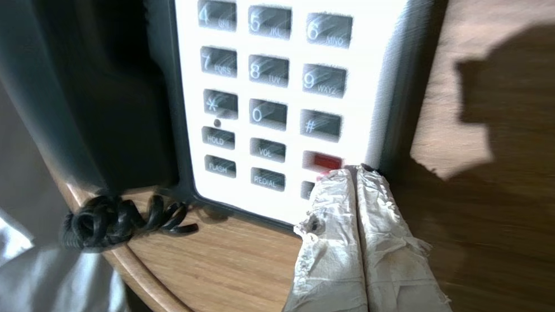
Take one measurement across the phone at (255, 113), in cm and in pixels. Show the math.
Actual span ≈ 14.0 cm
Edges: (20, 113), (418, 113)
Span in the image = 418 - 20 = 398 px
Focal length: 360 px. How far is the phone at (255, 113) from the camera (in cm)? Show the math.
Distance = focal length · actual span / span in the image = 360 · 14.0 / 398 = 12.7 cm
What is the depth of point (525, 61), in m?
0.113
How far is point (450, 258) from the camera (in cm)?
14.7
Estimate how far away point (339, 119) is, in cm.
10.9
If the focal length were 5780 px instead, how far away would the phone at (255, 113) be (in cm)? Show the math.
Distance = focal length · actual span / span in the image = 5780 · 14.0 / 398 = 203.3 cm
